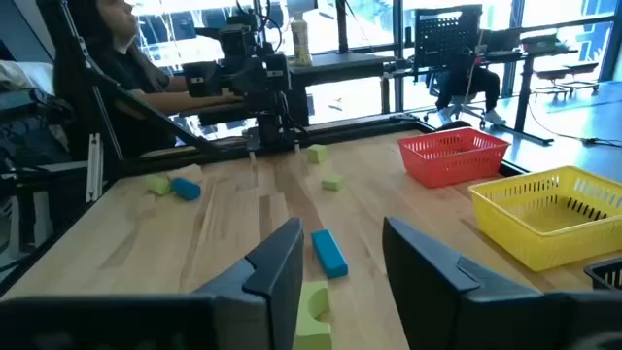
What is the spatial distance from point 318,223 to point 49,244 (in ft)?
1.36

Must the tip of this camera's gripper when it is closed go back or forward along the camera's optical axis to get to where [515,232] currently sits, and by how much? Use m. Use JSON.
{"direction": "forward", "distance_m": 0.217}

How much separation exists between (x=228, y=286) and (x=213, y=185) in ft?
1.89

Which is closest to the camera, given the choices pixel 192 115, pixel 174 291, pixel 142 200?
pixel 174 291

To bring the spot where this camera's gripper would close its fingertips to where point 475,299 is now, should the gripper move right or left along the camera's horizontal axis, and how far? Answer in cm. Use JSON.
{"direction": "right", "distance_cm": 1.8}

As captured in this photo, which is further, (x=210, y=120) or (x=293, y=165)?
(x=210, y=120)

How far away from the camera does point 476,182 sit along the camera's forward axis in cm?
50.7

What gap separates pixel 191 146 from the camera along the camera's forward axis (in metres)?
0.78

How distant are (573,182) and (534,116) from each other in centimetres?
378.9

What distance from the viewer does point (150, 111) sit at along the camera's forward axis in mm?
673

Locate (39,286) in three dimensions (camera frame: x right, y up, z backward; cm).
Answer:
(-34.4, -13.7, -38.8)

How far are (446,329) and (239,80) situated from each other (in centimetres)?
53.0

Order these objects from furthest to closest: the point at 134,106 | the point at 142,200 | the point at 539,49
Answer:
the point at 539,49, the point at 134,106, the point at 142,200

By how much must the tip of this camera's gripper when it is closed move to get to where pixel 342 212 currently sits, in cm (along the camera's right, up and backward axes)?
(3.1, -3.5, -36.1)

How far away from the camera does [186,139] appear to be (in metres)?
0.72

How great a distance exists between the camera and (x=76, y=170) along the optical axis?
67.6 centimetres

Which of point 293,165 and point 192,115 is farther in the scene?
point 192,115

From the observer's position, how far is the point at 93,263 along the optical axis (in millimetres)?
418

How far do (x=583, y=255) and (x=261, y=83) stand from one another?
505 millimetres

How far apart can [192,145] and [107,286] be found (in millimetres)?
409

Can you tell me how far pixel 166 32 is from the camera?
9.706 feet

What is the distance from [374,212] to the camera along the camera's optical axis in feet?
1.51

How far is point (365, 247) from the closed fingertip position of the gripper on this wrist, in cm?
29.7

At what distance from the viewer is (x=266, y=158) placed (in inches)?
27.93

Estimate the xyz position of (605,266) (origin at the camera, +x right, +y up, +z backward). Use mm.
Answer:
(236, -73, -252)

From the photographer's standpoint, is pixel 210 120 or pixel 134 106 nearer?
pixel 134 106

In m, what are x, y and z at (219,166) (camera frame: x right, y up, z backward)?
(-0.213, 0.021, -0.698)
